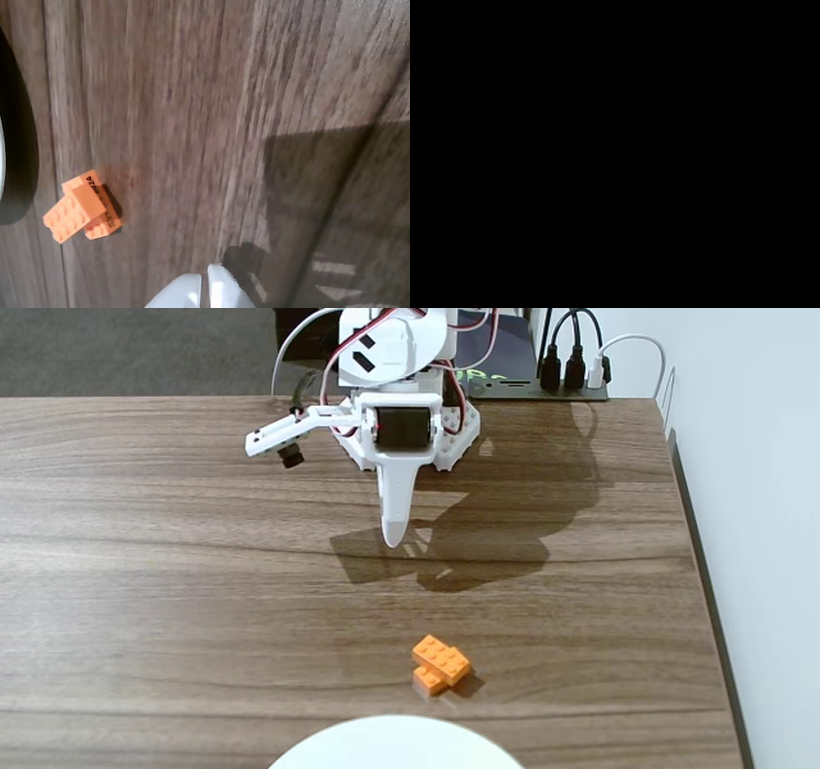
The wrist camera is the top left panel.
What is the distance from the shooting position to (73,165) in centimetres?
16.3

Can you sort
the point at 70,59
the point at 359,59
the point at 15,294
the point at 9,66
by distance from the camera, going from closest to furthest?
the point at 359,59, the point at 70,59, the point at 9,66, the point at 15,294

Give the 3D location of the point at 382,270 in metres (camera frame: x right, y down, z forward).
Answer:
(0.056, 0.037, 0.100)

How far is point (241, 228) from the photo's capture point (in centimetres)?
12.0

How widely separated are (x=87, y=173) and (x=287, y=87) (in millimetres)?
107

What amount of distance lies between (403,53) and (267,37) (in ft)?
0.116

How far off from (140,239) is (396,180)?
0.113m

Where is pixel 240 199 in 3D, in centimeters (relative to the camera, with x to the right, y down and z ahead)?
(1.4, 1.8, 11.7)

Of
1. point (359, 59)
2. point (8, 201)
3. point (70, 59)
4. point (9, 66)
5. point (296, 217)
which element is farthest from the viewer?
point (8, 201)

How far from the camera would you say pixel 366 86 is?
3.48 inches

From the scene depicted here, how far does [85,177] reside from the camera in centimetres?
14.9

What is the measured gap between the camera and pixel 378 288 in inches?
4.02

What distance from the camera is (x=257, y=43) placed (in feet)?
0.322

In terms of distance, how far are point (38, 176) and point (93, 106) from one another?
0.079 m

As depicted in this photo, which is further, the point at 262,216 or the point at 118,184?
the point at 118,184

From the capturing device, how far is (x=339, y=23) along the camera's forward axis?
0.286 ft

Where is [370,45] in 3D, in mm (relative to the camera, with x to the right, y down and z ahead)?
(43, -28, 85)

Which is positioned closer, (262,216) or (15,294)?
(262,216)

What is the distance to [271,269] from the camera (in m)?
0.120

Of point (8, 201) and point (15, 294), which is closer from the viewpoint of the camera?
point (8, 201)

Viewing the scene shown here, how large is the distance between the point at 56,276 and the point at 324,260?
194mm

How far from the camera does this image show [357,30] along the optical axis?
3.38 inches
